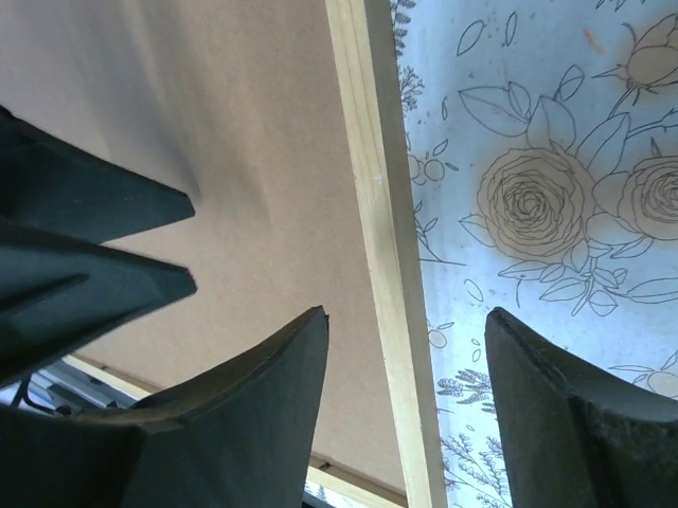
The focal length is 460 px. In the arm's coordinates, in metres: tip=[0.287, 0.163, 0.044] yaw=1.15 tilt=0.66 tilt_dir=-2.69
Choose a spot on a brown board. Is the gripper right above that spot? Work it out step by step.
Brown board: at (186, 87)
Going straight down, the gripper lands at: (459, 265)
Offset right in the picture ~ -0.133 m
Offset up in the picture ~ 0.061 m
Picture right, in the arm's axes = (cos(yaw), sin(yaw)) = (cos(1.15), sin(1.15)) = (0.408, 0.913)
Picture up, in the arm's axes = (-sin(yaw), cos(yaw)) = (-0.913, 0.408)
Move = offset right * picture right + offset up * picture up = -0.133 * (0.408, 0.913) + 0.061 * (-0.913, 0.408) = (-0.110, -0.097) m
Goal = tip + move = (0.287, 0.163) + (-0.110, -0.097) = (0.177, 0.066) m
Distance to move = sqrt((-0.110)**2 + (-0.097)**2) = 0.147 m
Lined up (within 0.02 m)? 0.147 >= 0.02, so no
